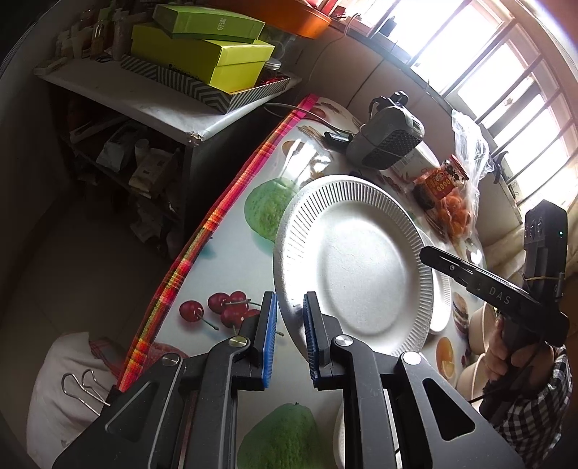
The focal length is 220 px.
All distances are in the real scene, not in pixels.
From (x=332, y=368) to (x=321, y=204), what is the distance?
122mm

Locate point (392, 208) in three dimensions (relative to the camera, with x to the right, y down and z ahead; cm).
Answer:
(10.5, -3.3, 20.3)

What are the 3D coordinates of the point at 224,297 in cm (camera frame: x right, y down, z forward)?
(-5.1, 4.5, 17.2)

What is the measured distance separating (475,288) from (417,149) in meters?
0.350

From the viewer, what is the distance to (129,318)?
58.5 centimetres

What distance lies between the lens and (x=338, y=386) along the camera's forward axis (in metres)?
0.068

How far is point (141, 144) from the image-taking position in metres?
0.426

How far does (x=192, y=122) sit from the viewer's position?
25.6 centimetres

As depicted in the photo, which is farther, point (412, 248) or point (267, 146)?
point (267, 146)

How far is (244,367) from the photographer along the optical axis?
7.1cm

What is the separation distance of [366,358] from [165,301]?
148mm

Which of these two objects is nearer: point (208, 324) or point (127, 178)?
point (208, 324)

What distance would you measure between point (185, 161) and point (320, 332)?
1.113ft

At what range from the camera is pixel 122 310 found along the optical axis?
0.581 meters

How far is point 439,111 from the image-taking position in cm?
46.4

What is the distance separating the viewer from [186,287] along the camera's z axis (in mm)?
163

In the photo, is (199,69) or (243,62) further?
(243,62)

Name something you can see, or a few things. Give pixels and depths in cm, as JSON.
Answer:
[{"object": "white paper plate", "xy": [358, 263], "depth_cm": 17.4}, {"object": "fruit-print table", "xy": [231, 260], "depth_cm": 19.0}]
